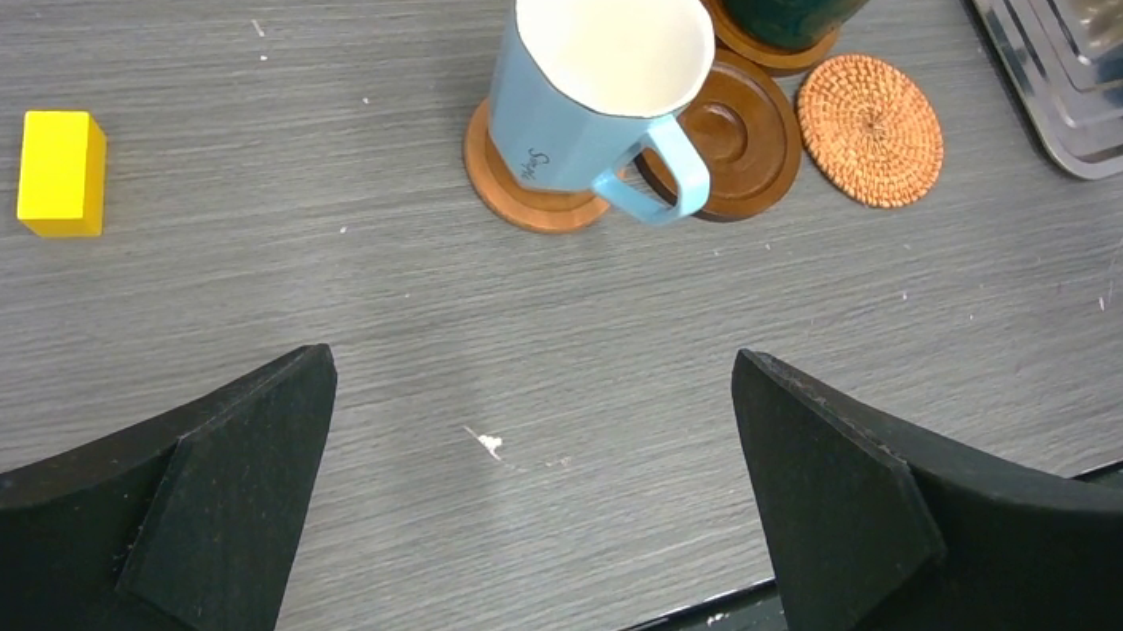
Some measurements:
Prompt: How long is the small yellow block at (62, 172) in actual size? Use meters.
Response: Somewhere around 0.056 meters.

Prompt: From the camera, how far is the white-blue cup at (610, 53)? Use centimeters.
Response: The depth is 26.9 centimeters.

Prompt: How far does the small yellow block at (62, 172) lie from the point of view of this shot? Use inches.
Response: About 11.5 inches from the camera.

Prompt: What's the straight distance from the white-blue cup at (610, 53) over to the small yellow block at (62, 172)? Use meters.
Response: Just about 0.238 meters.

